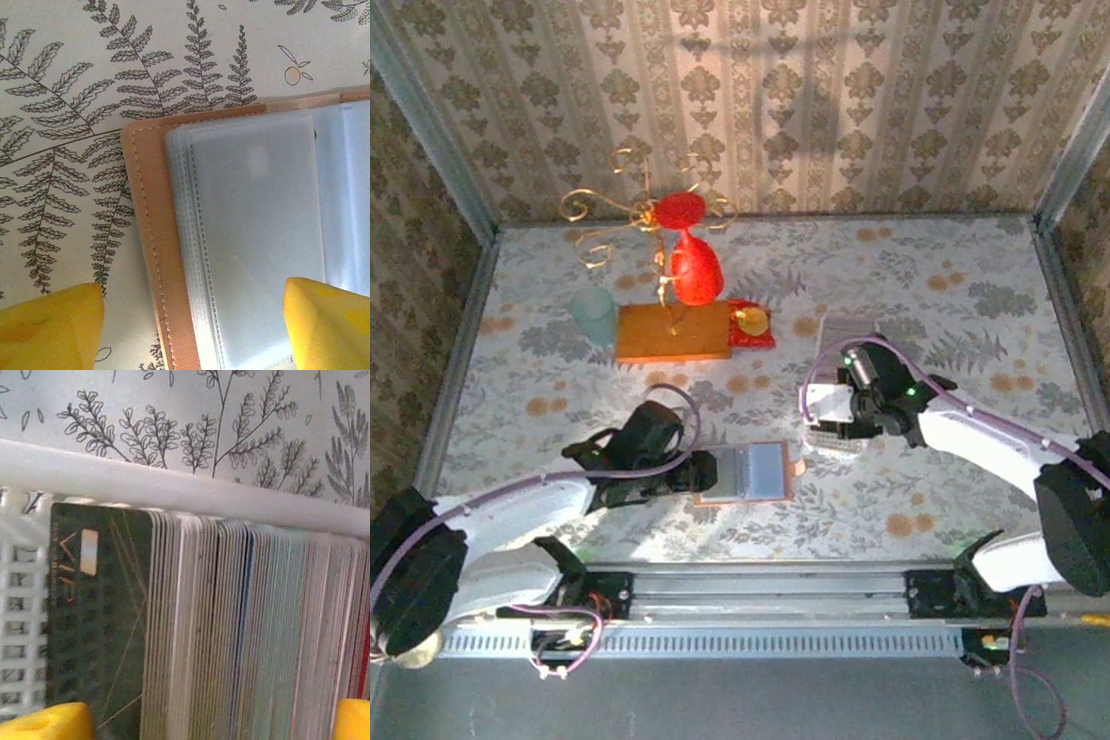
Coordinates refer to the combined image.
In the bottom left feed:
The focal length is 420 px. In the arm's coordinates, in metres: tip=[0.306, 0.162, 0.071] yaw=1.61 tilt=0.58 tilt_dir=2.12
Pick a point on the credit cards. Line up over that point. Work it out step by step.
Credit cards: at (314, 659)
Spot straight below the gripper: (208, 716)
Error right in the picture: about 0.031 m
Error up in the picture: about 0.007 m
Picture right, in the arm's axes = (cos(yaw), sin(yaw)) = (cos(1.61), sin(1.61)) = (-0.039, 0.999)
Picture up, in the arm's axes = (-sin(yaw), cos(yaw)) = (-0.999, -0.039)
Move = error right * picture right + error up * picture up = 0.031 * (-0.039, 0.999) + 0.007 * (-0.999, -0.039) = (-0.008, 0.031) m
New position = tip + move = (0.306, 0.162) + (-0.008, 0.031) = (0.298, 0.193) m
Distance to move = sqrt((-0.008)^2 + 0.031^2) = 0.032 m
Lined up before the move (within 0.02 m)? 0.032 >= 0.02, so no
